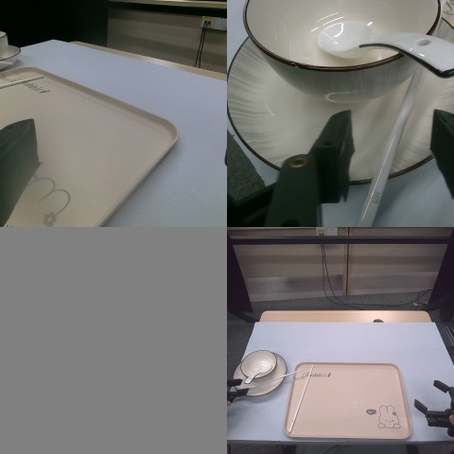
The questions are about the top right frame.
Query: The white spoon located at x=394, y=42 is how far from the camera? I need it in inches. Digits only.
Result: 3.8
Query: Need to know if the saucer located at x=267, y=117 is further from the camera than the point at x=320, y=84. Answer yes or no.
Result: Yes.
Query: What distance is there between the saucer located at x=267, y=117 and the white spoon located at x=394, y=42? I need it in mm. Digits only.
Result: 110
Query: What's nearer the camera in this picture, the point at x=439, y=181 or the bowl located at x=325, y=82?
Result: bowl located at x=325, y=82
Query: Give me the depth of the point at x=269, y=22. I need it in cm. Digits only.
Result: 14.2
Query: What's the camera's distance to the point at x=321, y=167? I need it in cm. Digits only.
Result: 7.4
